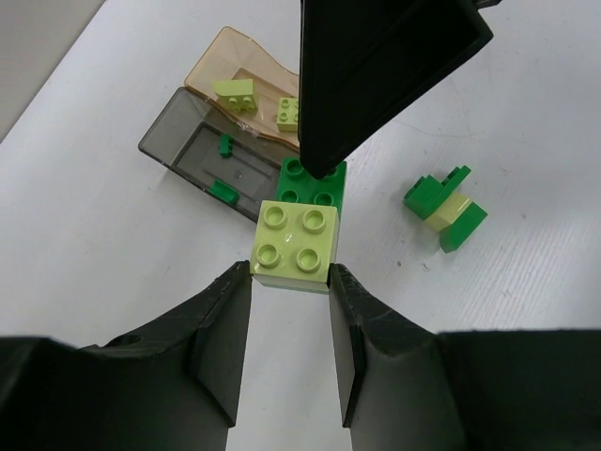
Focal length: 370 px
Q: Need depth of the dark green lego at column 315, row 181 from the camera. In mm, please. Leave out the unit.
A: 164
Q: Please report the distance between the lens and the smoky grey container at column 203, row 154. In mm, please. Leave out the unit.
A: 427
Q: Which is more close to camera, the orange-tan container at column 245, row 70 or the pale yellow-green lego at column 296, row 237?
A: pale yellow-green lego
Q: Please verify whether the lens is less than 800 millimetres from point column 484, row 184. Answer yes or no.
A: Yes.
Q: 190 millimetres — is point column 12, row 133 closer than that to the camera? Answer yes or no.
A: No.
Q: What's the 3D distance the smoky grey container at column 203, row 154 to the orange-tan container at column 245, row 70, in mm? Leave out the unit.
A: 116
